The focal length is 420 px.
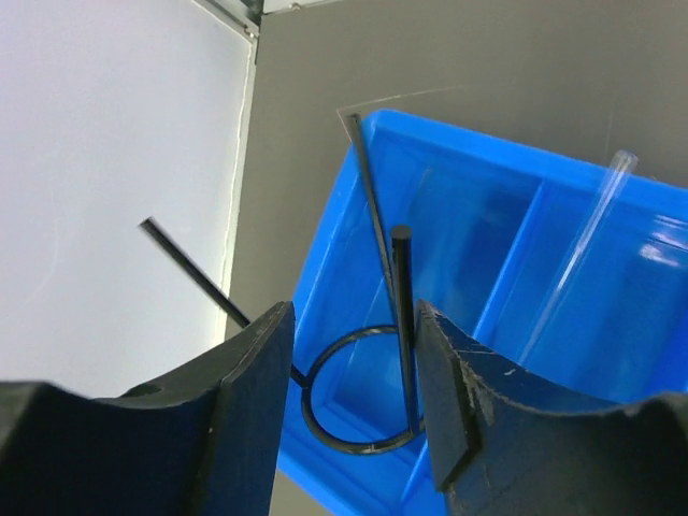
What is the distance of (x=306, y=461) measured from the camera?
227 millimetres

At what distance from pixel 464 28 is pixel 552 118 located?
0.09 metres

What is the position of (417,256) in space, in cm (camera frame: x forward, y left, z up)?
(28.2, -4.6, 0.1)

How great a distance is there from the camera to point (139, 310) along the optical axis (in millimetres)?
346

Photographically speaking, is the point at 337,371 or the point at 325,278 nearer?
the point at 325,278

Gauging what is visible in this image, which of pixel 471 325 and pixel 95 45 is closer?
pixel 471 325

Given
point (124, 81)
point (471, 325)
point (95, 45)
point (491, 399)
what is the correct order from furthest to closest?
point (124, 81) > point (95, 45) > point (471, 325) > point (491, 399)

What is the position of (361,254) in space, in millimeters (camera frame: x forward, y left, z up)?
(253, -7, 3)

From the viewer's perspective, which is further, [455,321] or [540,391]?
[455,321]

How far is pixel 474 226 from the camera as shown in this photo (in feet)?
0.87

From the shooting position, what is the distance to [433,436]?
103mm

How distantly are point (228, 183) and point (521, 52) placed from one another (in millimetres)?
274

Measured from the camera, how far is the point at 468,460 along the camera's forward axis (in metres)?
0.07

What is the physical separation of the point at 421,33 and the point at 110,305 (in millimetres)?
309

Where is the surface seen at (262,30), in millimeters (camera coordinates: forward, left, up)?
(369, 77, 202)

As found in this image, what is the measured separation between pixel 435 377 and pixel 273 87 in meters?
0.32

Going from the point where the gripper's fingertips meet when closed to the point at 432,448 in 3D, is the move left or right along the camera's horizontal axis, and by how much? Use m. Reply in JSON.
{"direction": "right", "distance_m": 0.020}

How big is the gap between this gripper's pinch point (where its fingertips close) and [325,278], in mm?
83

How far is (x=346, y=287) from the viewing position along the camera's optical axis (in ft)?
0.83

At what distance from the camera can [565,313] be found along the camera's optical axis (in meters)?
0.24

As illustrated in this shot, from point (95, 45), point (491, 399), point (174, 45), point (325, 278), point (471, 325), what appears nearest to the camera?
point (491, 399)

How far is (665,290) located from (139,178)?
14.21 inches

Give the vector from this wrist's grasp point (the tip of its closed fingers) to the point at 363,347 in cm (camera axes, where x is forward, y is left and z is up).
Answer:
(14.7, -0.9, -4.4)

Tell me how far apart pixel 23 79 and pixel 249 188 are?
0.17 meters

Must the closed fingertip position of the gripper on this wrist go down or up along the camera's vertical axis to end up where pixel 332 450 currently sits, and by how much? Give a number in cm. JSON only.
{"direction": "down", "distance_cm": 9.1}

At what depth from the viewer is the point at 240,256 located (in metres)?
0.36

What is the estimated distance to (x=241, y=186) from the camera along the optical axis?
368 millimetres
